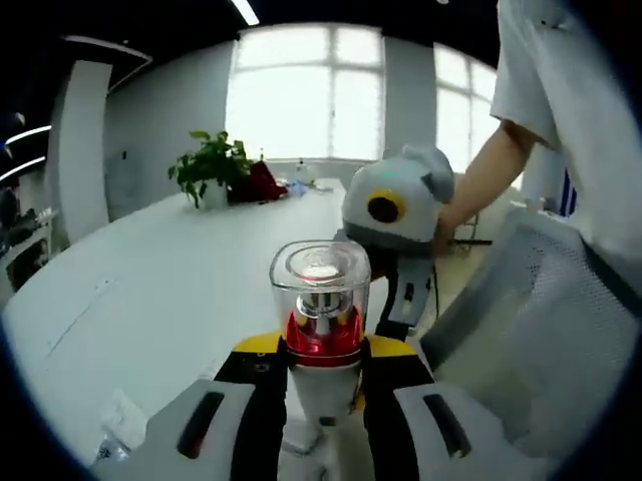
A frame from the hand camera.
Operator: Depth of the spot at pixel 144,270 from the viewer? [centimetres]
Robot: Roughly 35cm
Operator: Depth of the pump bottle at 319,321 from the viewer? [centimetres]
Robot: Roughly 8cm
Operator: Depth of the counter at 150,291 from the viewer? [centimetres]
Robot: Roughly 29cm
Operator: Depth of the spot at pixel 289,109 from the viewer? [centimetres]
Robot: Roughly 203cm
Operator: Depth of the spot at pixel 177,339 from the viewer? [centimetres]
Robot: Roughly 21cm
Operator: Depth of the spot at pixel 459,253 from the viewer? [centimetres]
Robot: Roughly 231cm
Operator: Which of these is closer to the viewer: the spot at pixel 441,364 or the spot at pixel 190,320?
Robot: The spot at pixel 441,364
